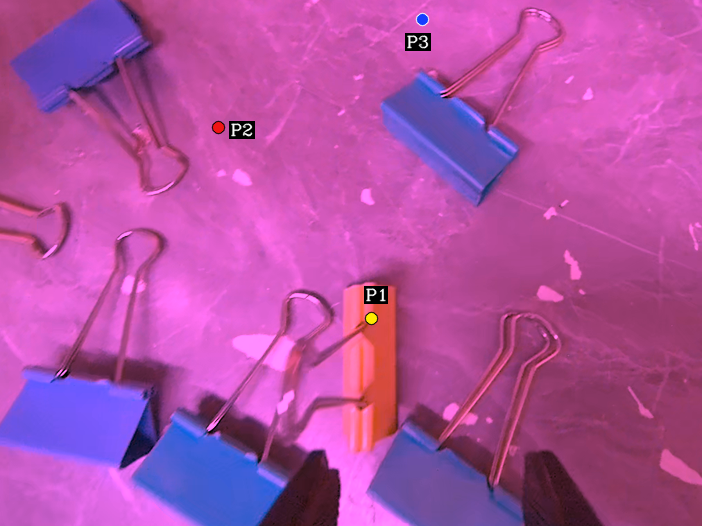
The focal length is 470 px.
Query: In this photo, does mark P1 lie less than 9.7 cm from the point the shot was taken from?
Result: no
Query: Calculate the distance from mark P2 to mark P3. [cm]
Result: 9.9 cm
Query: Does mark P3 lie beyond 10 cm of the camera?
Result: yes
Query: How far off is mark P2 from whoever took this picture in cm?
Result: 20.9 cm
